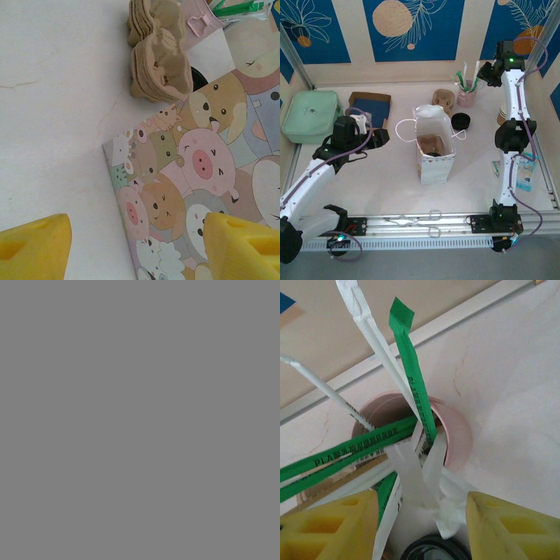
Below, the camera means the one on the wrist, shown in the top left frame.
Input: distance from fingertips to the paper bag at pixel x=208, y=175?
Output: ~12.4cm.
